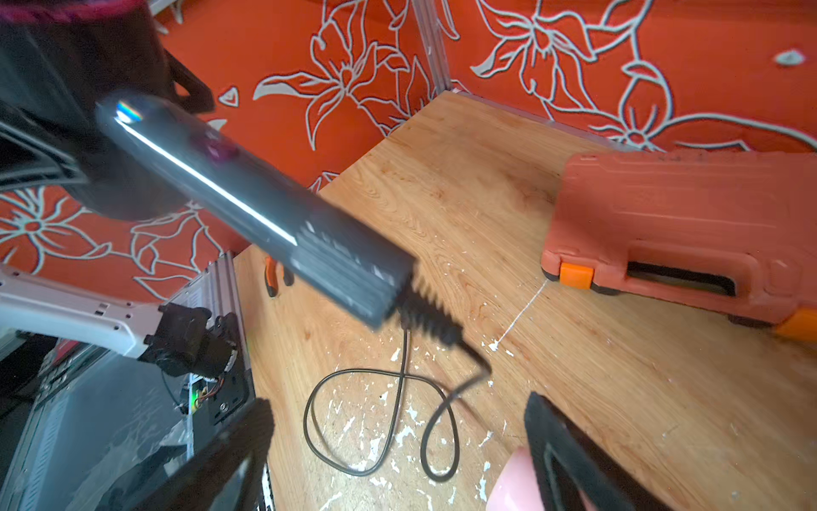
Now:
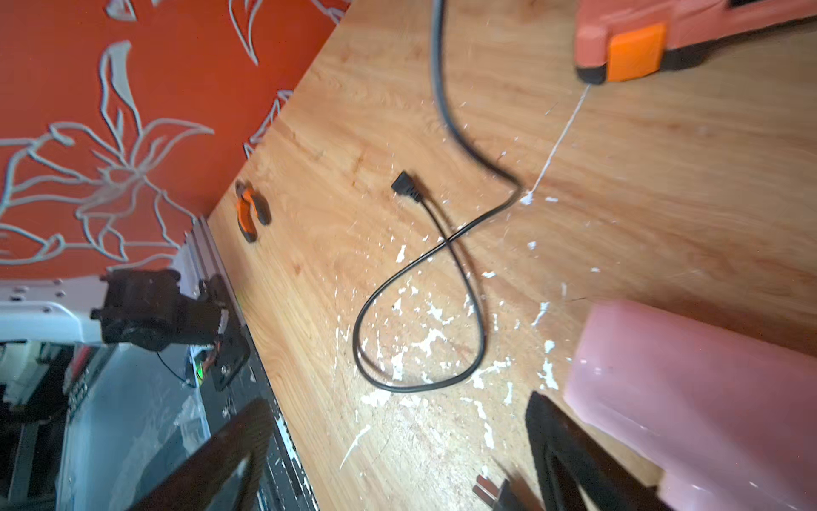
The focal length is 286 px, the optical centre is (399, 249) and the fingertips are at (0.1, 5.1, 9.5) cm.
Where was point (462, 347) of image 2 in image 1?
[426, 448]
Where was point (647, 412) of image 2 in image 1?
out of view
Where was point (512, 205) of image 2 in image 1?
[482, 347]
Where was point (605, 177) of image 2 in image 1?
[546, 351]
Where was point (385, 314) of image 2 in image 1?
[373, 401]
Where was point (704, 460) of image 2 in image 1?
out of view
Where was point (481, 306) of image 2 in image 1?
[446, 419]
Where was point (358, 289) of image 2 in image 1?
[356, 372]
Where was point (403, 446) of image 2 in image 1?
out of view
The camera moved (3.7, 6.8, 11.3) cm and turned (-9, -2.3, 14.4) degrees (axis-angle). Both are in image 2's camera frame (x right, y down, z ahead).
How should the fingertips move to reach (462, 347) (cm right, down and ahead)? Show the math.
Same point in image 1: (426, 448)
Lens distortion: small, but non-square pixels can throw off triangulation
Depth ≈ 25.8 cm
Right of the camera ≈ 5.7 cm
Down from the camera ≈ 8.2 cm
Offset = (right, down, depth) - fingertips = (5.7, 8.2, 25.8) - (0.1, 5.1, 9.5) = (5.6, 3.1, 16.3) cm
If I closed now, would that point be between the fingertips? no
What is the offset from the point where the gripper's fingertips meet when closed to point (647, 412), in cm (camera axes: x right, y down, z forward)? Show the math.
Same point in image 1: out of view, so can't triangulate
Depth ≈ 13.7 cm
Right of the camera ≈ 11.9 cm
Down from the camera ≈ 7.3 cm
Offset = (right, down, depth) - fingertips = (11.9, 7.3, 13.7) - (0.1, 5.1, 9.5) = (11.8, 2.2, 4.2) cm
If I closed now, would that point be between the fingertips? no
